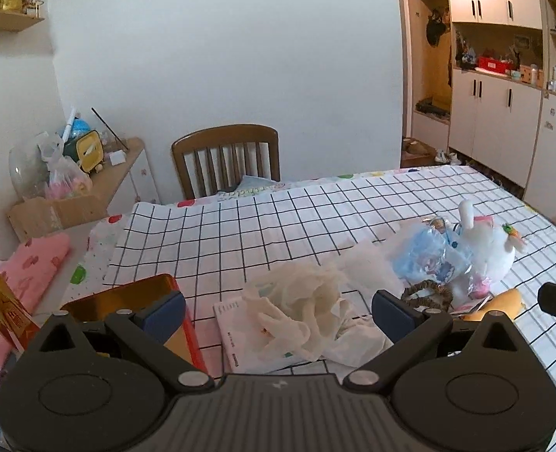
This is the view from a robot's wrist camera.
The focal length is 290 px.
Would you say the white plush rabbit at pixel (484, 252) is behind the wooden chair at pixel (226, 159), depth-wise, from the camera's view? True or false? false
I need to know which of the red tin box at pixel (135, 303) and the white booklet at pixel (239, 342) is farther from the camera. red tin box
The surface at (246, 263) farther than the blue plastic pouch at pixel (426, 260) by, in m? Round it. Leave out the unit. 0.08
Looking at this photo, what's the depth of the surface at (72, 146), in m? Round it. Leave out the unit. 0.78
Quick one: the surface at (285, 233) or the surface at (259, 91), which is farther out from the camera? surface at (259, 91)
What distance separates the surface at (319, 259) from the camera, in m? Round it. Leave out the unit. 0.46
